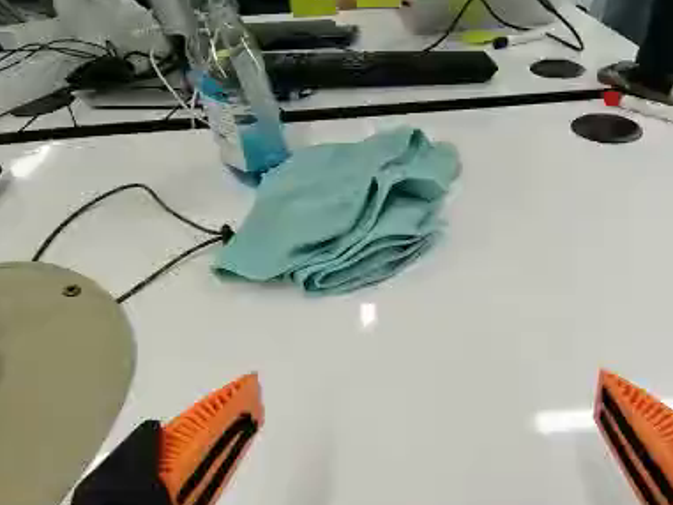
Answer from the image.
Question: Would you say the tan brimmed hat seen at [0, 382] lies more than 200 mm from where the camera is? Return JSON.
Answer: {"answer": true}

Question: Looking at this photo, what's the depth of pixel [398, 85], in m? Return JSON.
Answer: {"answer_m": 0.691}

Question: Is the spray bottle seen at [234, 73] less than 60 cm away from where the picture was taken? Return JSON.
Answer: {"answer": true}

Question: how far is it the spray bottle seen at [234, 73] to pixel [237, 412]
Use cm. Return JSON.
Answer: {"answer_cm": 36.2}

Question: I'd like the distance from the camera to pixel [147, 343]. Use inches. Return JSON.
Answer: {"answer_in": 13.5}

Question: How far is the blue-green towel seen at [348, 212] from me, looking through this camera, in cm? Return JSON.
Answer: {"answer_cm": 38.5}

